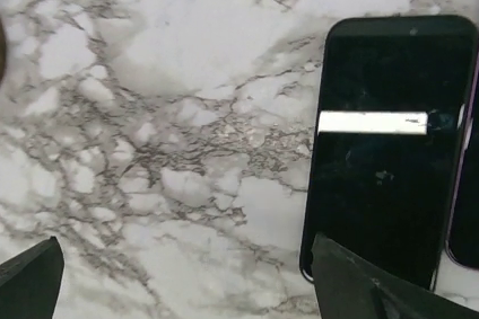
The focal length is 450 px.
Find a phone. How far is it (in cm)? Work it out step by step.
Location: (395, 71)
Edges: (314, 140), (457, 157)
Span in the image = √((457 - 314)² + (157 - 140)²) = 144 px
Physical span ≈ 7.0 cm
Depth = focal length × physical span / span in the image = 450 × 7.0 / 144 = 21.9 cm
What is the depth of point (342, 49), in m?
0.233
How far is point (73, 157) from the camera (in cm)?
34.3
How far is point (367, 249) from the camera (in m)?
0.236
